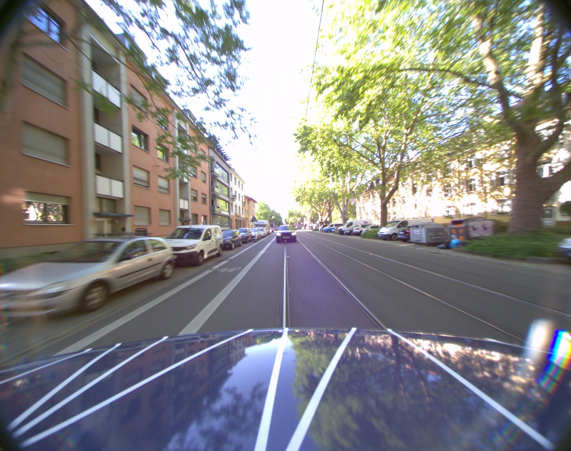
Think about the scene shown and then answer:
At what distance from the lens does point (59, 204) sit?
961 cm

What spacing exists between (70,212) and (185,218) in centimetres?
1174

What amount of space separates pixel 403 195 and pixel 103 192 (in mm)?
42705

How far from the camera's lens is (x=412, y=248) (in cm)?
1328

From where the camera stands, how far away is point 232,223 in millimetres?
40812

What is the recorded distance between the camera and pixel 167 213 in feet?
60.4

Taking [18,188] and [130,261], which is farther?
[18,188]

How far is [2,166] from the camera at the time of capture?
7616 millimetres

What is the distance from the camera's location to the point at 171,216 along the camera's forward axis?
18.7 meters

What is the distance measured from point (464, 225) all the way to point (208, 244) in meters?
14.3

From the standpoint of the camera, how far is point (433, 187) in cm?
3044

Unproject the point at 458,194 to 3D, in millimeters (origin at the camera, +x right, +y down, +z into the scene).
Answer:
(22445, -4377, 26135)

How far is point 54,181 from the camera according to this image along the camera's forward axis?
9.31 metres

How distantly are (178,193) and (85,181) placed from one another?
9145mm

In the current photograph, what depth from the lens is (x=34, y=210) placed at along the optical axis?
8.92 metres

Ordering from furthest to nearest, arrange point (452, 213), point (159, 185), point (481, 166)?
point (452, 213)
point (481, 166)
point (159, 185)

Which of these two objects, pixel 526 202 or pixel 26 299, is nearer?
pixel 26 299

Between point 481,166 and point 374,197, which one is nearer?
point 481,166

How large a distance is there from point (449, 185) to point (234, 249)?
3022cm

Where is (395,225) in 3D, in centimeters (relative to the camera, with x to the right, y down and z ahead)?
(1000, -17, 1841)

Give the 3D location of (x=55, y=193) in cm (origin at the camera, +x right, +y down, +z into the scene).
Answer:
(-1075, -158, 932)

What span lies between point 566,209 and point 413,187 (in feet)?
71.8

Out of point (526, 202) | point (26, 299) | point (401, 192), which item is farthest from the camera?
point (401, 192)
